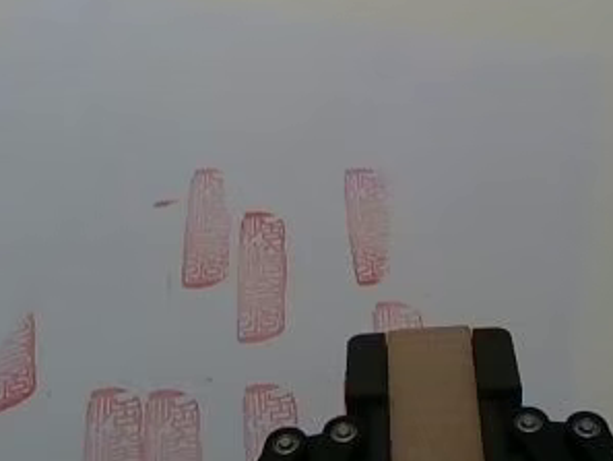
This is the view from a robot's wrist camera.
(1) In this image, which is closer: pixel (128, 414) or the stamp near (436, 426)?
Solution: stamp near (436, 426)
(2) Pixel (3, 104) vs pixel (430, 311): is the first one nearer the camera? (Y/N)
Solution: N
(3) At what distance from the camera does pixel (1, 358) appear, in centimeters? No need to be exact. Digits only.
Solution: 21
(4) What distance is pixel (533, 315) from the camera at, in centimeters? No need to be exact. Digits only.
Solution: 21
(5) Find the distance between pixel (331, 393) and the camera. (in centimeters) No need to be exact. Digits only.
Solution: 20
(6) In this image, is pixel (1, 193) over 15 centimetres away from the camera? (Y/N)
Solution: Y
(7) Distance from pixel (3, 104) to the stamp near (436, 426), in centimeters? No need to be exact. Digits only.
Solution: 18
